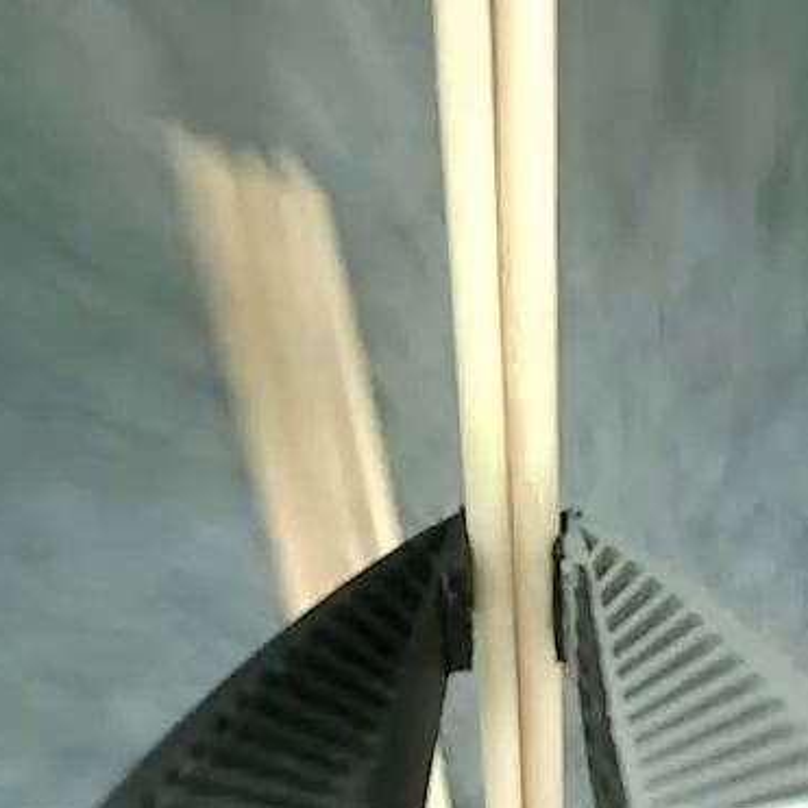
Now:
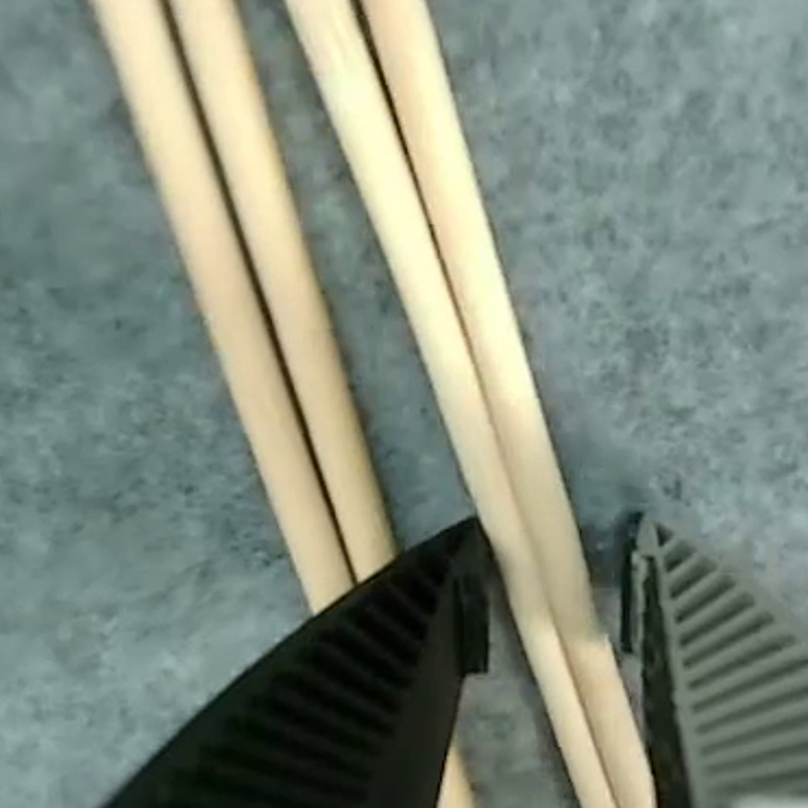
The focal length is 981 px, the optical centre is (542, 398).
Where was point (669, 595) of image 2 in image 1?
on the gripper
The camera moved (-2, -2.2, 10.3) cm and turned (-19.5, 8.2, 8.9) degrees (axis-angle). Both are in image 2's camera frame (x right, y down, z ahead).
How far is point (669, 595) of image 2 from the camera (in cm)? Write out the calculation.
In image 1: it moves with the camera, so can't triangulate
Estimated depth ≈ 11.0 cm
